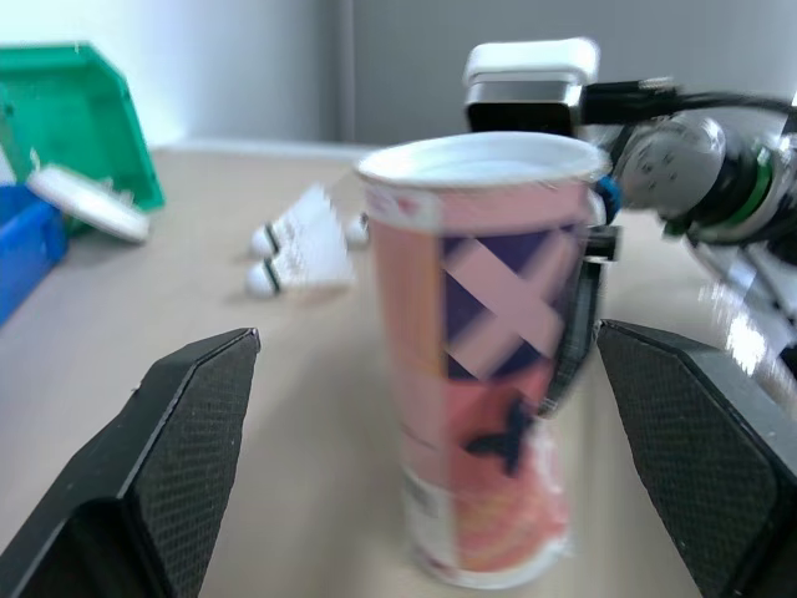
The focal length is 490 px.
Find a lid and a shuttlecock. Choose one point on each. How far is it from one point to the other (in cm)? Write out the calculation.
Lid: pixel (81, 198), depth ≈ 41.1 cm
Shuttlecock: pixel (314, 261), depth ≈ 39.7 cm
Difference in the image plane ≈ 20.8 cm
Depth difference = 41.1 − 39.7 = 1.4 cm
Total distance = √(difference in the image plane² + depth difference²) = √(20.8² + 1.4²) = 20.8 cm
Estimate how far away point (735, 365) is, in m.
0.072
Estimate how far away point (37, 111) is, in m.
0.467
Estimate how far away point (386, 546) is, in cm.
19.7
